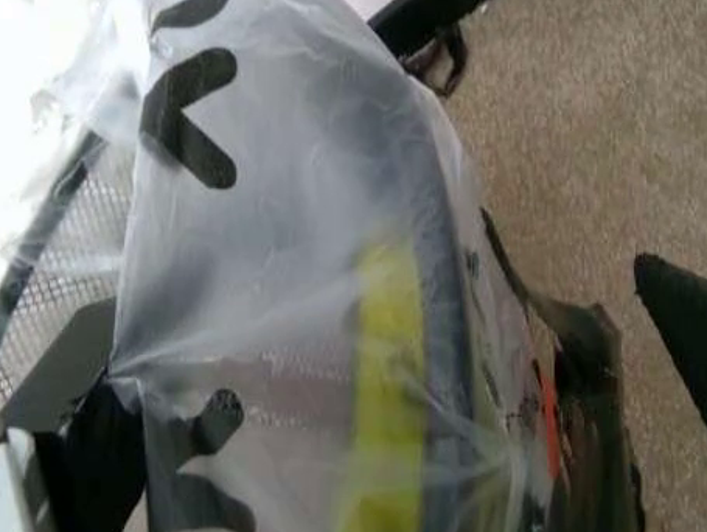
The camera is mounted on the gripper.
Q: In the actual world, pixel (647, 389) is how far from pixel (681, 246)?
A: about 7.2 centimeters
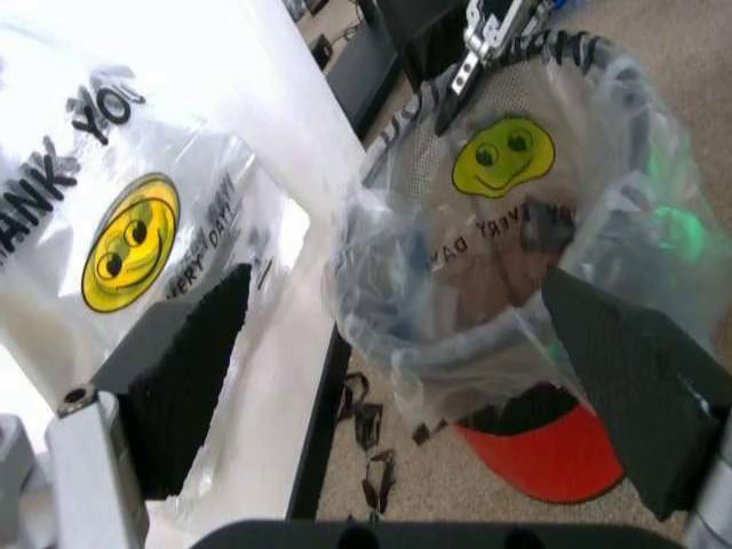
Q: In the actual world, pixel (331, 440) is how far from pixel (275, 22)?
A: about 56.7 centimeters
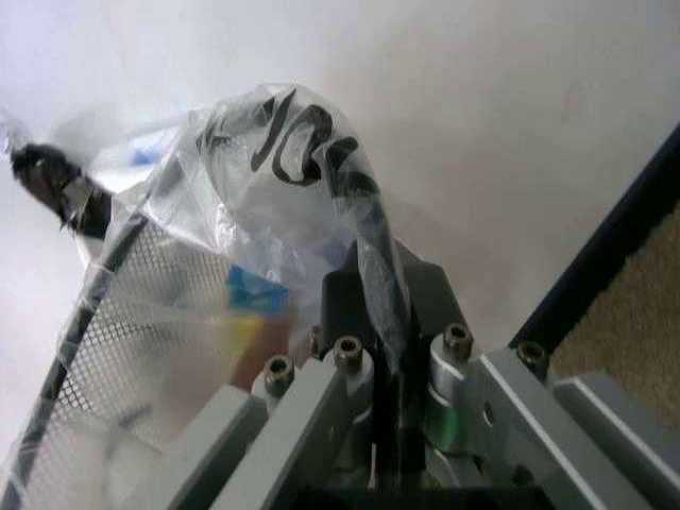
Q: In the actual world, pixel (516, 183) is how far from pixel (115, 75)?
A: about 42.3 centimeters
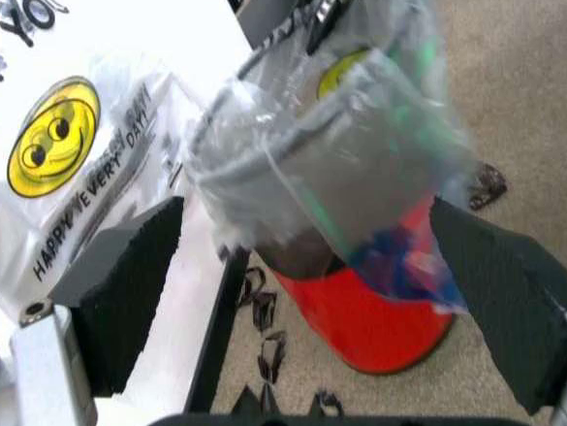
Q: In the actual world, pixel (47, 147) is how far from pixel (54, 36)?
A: about 9.6 centimeters
